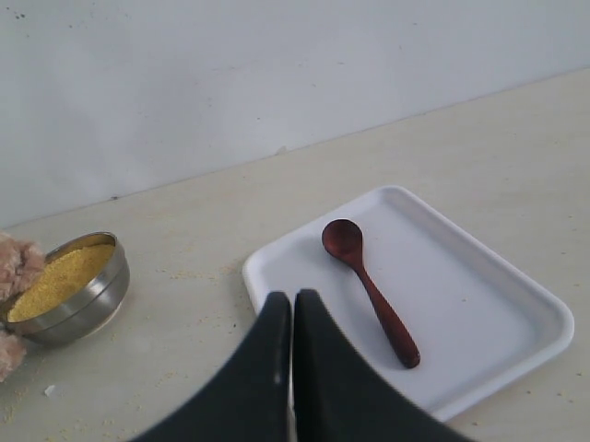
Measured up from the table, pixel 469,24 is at 10.4 cm.
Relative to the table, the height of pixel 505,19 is 9.6 cm.
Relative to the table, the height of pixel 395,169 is 0.0 cm.
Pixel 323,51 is 13.0 cm above the table.
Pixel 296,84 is 9.9 cm above the table.
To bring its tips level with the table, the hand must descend 19.9 cm.
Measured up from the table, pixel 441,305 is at 0.0 cm.
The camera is 28.3 cm above the table.
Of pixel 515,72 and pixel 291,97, pixel 515,72 is lower.
